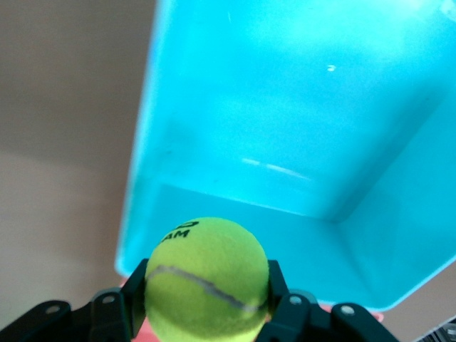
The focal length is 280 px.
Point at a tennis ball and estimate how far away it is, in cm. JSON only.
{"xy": [208, 268], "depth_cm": 11.9}
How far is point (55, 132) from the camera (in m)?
0.23
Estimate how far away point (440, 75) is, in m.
0.23
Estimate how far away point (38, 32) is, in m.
0.19
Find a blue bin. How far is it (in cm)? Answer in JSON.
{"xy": [296, 120], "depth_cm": 24.4}
